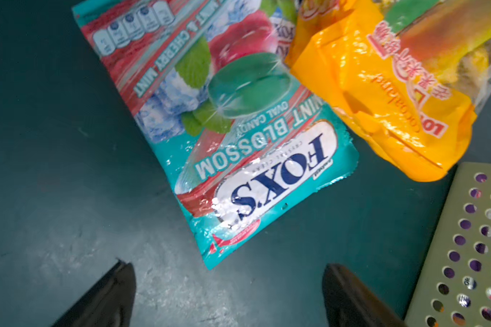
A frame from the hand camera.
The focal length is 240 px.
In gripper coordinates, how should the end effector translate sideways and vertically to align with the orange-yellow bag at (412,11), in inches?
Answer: 4.4 in right, then 3.4 in up.
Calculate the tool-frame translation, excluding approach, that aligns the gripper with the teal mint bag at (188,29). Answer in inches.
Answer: 0.8 in left, then 3.1 in up.
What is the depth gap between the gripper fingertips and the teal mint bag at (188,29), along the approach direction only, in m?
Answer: 0.075 m.
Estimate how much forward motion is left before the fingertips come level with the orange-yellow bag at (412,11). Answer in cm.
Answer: 10.4 cm.
